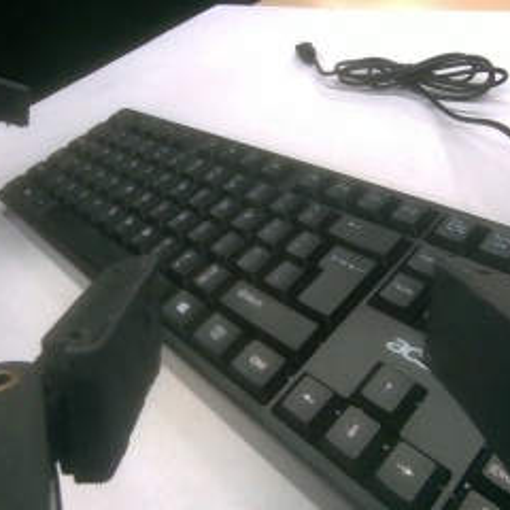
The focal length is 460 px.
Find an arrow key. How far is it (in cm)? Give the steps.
Location: (353, 432)
Edge pixels: (338, 461), (370, 419)
Size in the image = sqrt((370 - 338)^2 + (461 - 419)^2) = 53 px
Real size ≈ 1.6 cm
Depth = focal length * real size / size in the image = 460 * 1.6 / 53 = 13.9 cm
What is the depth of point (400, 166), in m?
0.270
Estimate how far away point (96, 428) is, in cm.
6.9
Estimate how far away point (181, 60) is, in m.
0.500
